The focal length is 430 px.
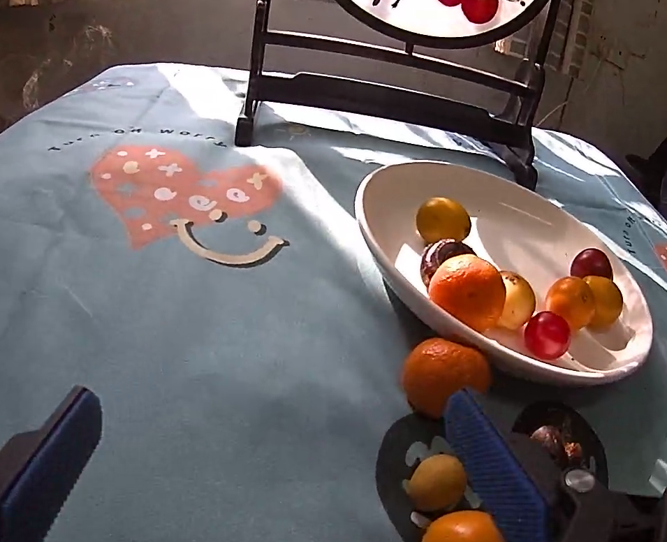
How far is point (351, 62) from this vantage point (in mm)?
1015

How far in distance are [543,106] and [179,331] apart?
1199 mm

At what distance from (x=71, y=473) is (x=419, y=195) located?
34.1 cm

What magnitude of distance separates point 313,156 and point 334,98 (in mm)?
116

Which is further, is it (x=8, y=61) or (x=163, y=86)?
(x=8, y=61)

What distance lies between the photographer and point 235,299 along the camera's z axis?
9.73 inches

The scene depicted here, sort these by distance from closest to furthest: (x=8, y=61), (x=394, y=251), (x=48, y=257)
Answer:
1. (x=48, y=257)
2. (x=394, y=251)
3. (x=8, y=61)

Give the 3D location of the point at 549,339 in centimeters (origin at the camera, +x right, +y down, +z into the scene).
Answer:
(13.2, 4.1, 23.5)

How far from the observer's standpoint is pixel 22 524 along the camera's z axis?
0.056 metres

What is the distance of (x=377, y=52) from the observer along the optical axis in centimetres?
44.2

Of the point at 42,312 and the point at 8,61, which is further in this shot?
the point at 8,61

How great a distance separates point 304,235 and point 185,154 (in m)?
0.145

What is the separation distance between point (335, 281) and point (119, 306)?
0.445 feet

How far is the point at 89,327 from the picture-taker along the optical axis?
20.1 cm

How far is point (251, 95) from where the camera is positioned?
0.420 meters

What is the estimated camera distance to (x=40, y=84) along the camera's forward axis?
77.4cm

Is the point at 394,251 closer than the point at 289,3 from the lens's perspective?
Yes

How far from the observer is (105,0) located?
831 mm

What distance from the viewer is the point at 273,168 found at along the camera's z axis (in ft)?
1.208

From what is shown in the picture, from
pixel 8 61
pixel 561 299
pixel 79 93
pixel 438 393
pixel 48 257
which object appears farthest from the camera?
pixel 8 61

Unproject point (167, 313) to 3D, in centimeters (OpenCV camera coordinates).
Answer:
(-9.1, 2.4, 22.5)

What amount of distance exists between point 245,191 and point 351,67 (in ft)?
2.731

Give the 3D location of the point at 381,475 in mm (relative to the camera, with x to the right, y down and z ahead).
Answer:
(25, 95, 184)
